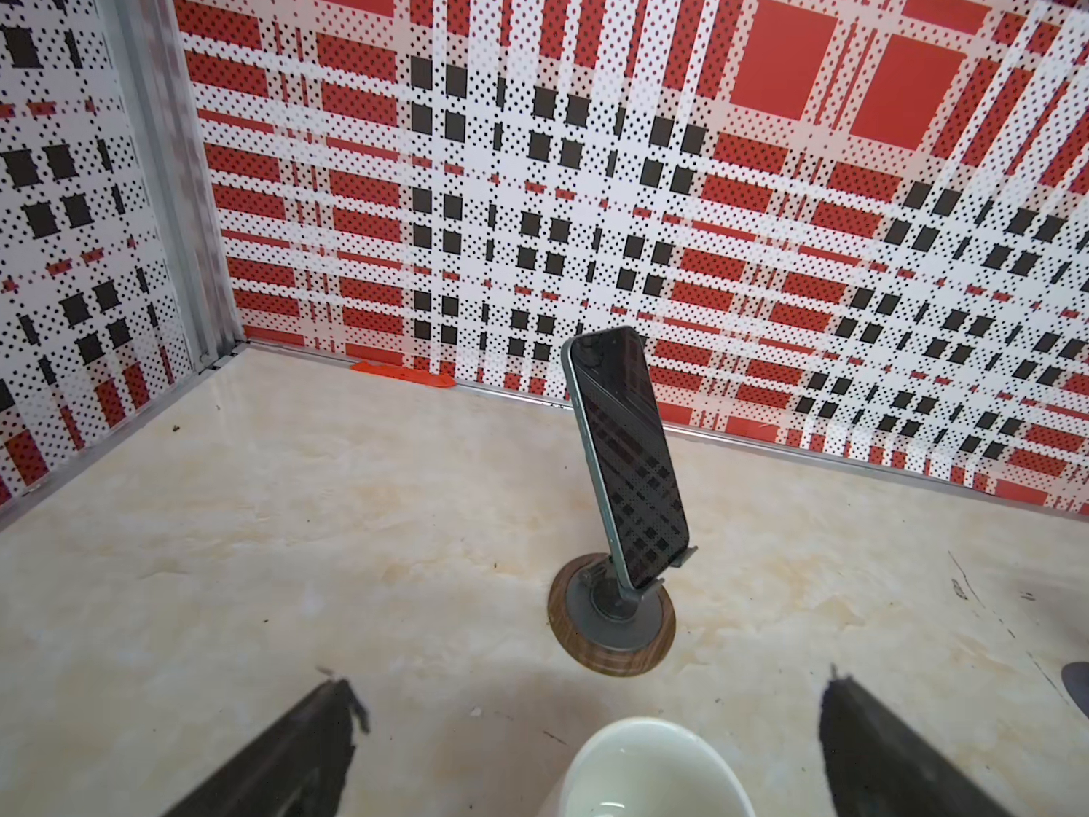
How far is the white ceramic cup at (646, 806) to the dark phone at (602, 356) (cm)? roughly 21.8 cm
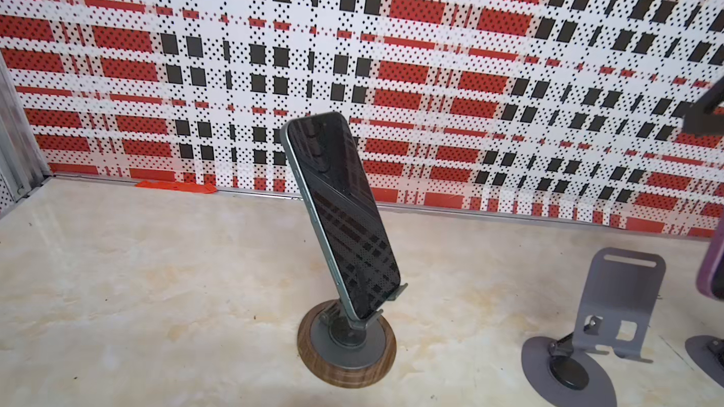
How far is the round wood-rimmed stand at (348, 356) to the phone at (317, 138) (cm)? roughly 17.4 cm
